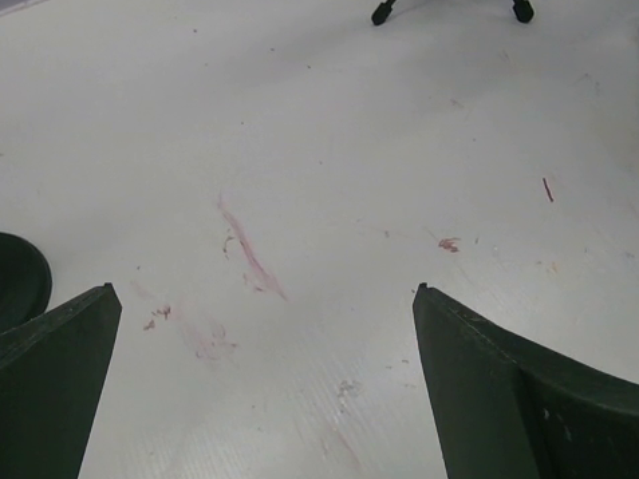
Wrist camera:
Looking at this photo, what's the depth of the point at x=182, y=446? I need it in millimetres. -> 352 millimetres
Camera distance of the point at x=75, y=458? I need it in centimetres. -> 11.7 centimetres
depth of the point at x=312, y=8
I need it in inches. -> 22.1 inches
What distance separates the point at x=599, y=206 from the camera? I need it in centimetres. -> 44.4 centimetres
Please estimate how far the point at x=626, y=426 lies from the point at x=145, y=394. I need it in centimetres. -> 35.8 centimetres
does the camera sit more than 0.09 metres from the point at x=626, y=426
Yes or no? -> No
